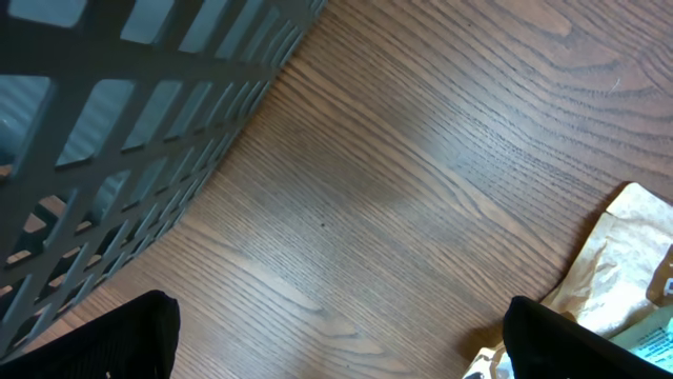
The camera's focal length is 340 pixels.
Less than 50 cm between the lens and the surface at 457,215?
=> yes
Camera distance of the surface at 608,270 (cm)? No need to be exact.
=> Depth: 24 cm.
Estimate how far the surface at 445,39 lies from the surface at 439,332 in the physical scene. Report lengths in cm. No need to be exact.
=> Roughly 24 cm.
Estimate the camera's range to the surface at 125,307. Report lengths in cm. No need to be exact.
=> Somewhere near 8 cm.
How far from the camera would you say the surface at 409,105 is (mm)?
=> Around 253 mm.
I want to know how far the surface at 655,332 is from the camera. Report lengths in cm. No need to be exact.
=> That's 21 cm.
